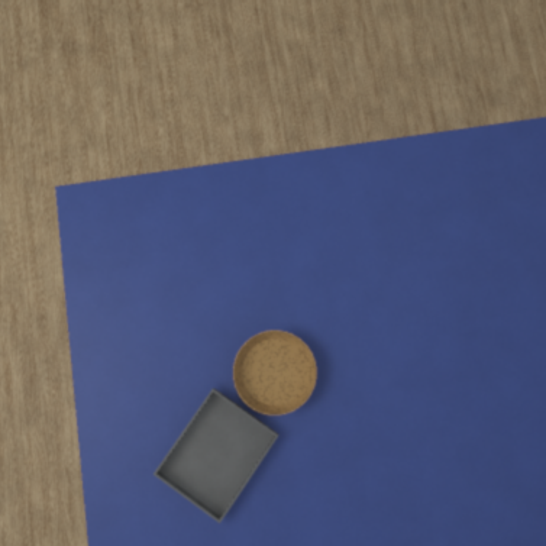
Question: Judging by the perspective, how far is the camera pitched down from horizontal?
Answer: ~81°.

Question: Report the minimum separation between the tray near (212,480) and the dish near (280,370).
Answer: ~0.5 in.

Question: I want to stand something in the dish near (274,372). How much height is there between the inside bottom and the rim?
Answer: ~1.0 in.

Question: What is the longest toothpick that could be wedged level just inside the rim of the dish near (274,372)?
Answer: ~4.8 in.

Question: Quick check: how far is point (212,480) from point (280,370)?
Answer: ~7.5 in.

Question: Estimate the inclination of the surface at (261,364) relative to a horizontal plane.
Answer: ~0°.

